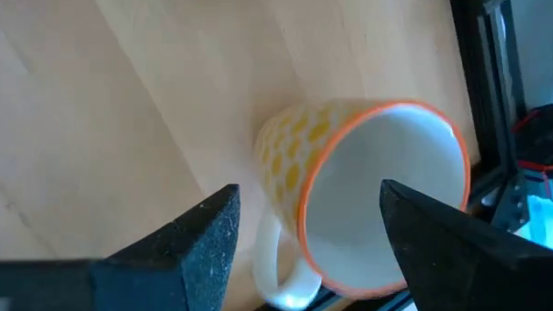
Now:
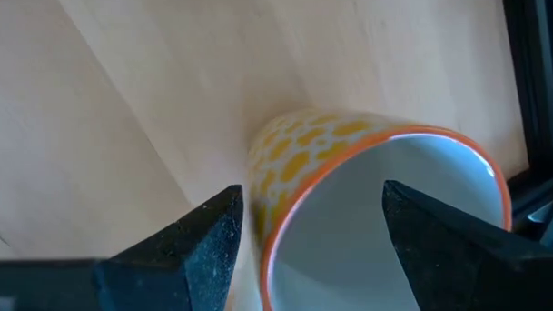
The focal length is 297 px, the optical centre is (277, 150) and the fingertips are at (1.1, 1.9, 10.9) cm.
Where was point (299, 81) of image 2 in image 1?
[296, 82]
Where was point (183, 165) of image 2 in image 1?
[199, 158]
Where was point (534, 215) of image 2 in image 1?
[486, 198]
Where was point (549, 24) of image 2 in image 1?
[489, 41]
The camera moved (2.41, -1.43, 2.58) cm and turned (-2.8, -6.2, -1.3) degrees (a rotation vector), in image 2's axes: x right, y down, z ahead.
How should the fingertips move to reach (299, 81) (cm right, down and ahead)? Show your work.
In image 1: (296, 82)
Lens distortion: small
With the camera's turn undone = (296, 82) rotated by (2.8, 6.2, 1.3) degrees = (331, 66)
Disparity in x = 331 - 299 = 32 px
Pixels from centre = 331 - 277 = 54 px
Depth = (focal length * move right - pixels from centre * move ahead) / disparity = (297 * 2.41 - 54 * 2.58) / 32 = (715.77 - 139.32) / 32 = 576.45 / 32 = 18.0 cm
Right of the camera = (x - centre x) * depth / focal length = (299 - 277) * 18.0 / 297 = 1.3 cm
Down from the camera = (y - centre y) * depth / focal length = (81 - 150) * 18.0 / 297 = -4.2 cm
From the fingertips = (right, down, depth) - fingertips = (1.3, -4.2, 18.0) - (1.1, 1.9, 10.9) = (0.2, -6.1, 7.1) cm
If I closed now, would that point be between the fingertips? no
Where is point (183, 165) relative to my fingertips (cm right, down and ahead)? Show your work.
In image 1: (199, 158)
Lens distortion: small
With the camera's turn undone = (199, 158) rotated by (2.8, 6.2, 1.3) degrees = (233, 142)
Disparity in x = 233 - 183 = 50 px
Pixels from centre = 233 - 277 = -44 px
Depth = (focal length * move right - pixels from centre * move ahead) / disparity = (297 * 2.41 - (-44) * 2.58) / 50 = (715.77 - (-113.52)) / 50 = 829.29 / 50 = 16.6 cm
Right of the camera = (x - centre x) * depth / focal length = (183 - 277) * 16.6 / 297 = -5.3 cm
Down from the camera = (y - centre y) * depth / focal length = (165 - 150) * 16.6 / 297 = 0.8 cm
From the fingertips = (right, down, depth) - fingertips = (-5.3, 0.8, 16.6) - (1.1, 1.9, 10.9) = (-6.4, -1.1, 5.7) cm
If I closed now, would that point be between the fingertips? no
